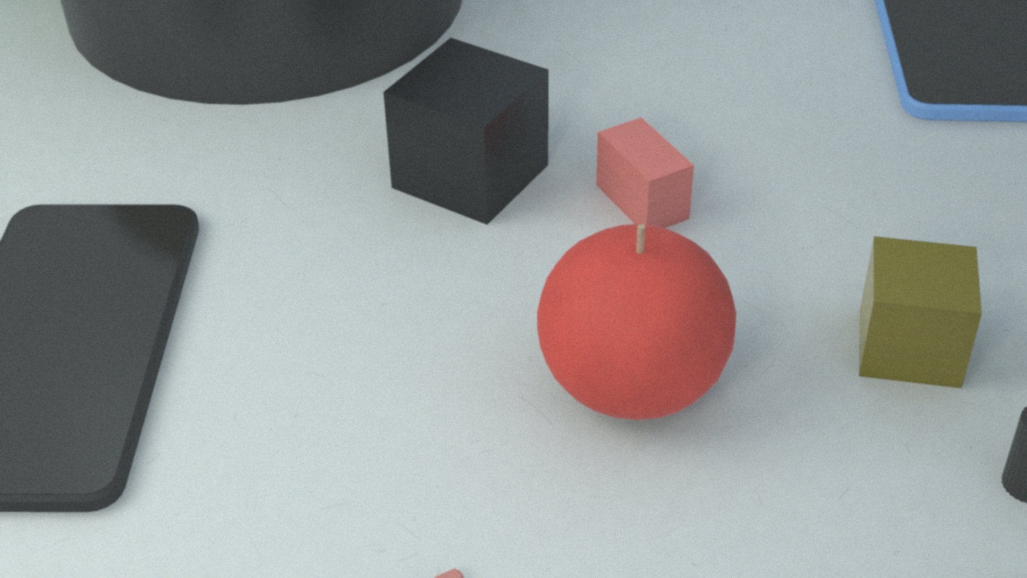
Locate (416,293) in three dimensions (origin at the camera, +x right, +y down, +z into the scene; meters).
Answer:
(-0.037, 0.002, 0.550)

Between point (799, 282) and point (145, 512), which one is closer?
point (145, 512)

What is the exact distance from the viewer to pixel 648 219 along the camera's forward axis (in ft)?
1.869

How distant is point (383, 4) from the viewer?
0.641 meters

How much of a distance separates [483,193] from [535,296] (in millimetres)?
51

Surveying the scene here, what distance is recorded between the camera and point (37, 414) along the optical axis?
0.494 m

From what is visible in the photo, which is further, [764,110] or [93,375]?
[764,110]

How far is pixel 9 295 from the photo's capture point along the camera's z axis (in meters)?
0.540

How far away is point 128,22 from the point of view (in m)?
0.632

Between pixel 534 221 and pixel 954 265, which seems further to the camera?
pixel 534 221

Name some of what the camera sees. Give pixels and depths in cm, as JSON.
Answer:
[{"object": "cube", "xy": [468, 129], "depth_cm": 55.5}]

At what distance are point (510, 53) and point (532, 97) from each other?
0.107 meters

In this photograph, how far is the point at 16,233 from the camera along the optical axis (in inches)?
22.35

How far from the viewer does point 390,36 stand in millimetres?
654

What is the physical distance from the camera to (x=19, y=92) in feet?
2.157

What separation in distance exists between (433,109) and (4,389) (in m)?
0.187

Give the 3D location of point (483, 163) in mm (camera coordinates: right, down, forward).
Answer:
(-11, -48, 561)

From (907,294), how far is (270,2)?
29.2 cm
